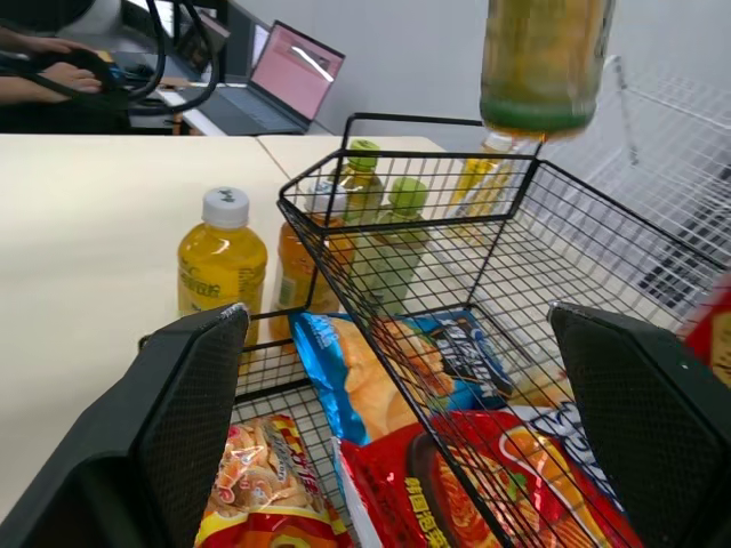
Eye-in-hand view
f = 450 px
How far is pixel (119, 403) from pixel (612, 429)? (Unit: inches) Number only.
Answer: 3.1
How far is pixel (343, 380) from pixel (383, 196)? (Unit: inches) Number only.
Answer: 7.6
How far is pixel (383, 497) from pixel (302, 55)? (Unit: inches) Number only.
Answer: 48.1
How far back from the lens is pixel (383, 497)? (Unit: inches) Number only.
Answer: 9.5
